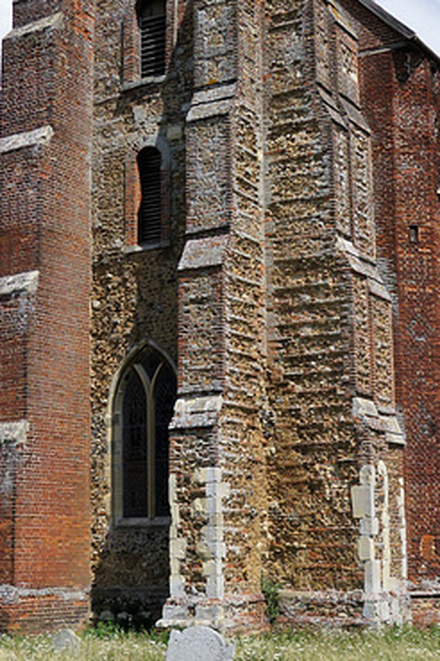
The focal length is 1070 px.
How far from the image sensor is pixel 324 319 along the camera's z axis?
16196 mm

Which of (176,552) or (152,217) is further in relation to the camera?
(152,217)

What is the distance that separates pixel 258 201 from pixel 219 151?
3.64ft

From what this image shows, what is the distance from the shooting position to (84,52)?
745 inches

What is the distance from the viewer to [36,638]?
49.6 ft

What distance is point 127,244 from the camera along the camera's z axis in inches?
714

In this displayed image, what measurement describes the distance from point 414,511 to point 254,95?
7270 millimetres

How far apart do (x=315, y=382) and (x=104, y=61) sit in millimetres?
7256

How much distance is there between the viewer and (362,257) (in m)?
17.0

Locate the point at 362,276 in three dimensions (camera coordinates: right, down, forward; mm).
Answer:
(2173, -821, 16370)

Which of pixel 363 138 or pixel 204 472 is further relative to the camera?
pixel 363 138

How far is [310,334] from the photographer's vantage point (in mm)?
16279

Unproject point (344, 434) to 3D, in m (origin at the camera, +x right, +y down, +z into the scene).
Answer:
(1.82, 1.52, 15.71)

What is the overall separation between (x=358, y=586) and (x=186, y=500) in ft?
8.97

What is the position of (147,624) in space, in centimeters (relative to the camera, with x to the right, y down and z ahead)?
(-112, 452, 1663)

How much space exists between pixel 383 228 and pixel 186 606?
7594 millimetres

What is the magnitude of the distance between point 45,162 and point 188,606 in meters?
7.41

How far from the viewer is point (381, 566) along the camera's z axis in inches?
614

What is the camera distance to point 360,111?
18.6 meters

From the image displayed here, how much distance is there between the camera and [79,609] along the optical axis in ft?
55.0
